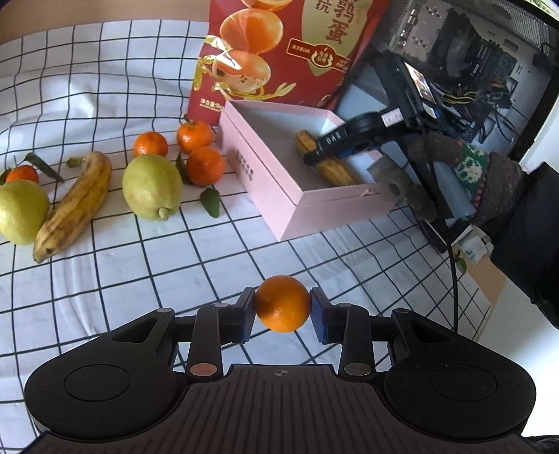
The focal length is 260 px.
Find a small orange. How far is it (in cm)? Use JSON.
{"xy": [282, 303], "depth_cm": 13.2}
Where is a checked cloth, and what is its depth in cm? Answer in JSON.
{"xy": [140, 279], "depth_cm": 19.4}
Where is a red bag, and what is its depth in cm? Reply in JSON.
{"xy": [280, 52], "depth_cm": 31.0}
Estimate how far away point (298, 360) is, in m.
0.193
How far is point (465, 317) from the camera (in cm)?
28.6
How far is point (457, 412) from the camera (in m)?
0.038
